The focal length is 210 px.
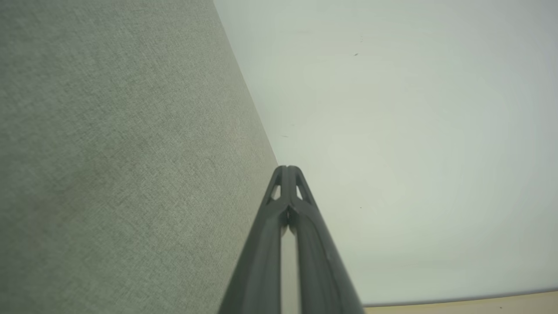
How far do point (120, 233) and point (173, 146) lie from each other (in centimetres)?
8.2

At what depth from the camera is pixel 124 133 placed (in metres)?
0.15

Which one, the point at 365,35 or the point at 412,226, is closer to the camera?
the point at 365,35

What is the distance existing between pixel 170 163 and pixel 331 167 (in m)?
0.51

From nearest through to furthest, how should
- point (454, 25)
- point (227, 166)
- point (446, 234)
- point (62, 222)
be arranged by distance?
point (62, 222), point (227, 166), point (454, 25), point (446, 234)

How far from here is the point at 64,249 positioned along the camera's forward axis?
10.6 cm

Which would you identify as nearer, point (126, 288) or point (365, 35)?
point (126, 288)

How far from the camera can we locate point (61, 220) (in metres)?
0.11

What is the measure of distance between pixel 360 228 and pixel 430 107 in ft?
1.42

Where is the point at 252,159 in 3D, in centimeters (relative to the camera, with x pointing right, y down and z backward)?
(-4.4, -1.1, -35.6)

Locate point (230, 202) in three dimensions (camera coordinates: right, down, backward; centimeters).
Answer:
(-5.8, 4.4, -25.8)

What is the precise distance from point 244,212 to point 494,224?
822 millimetres

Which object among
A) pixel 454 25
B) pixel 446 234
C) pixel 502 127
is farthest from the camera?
pixel 446 234

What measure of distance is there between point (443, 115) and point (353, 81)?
22.7 centimetres

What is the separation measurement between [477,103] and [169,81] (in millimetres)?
617

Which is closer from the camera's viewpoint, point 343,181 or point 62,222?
point 62,222

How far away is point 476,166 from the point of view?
544 millimetres

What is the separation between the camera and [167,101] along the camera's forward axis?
0.19 m

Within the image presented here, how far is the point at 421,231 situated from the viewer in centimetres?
69.8

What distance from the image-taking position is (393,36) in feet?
1.43

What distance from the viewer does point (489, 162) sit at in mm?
531

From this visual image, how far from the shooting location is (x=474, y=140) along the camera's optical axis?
0.51m

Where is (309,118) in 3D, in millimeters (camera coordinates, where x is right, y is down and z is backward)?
(86, -133, -586)
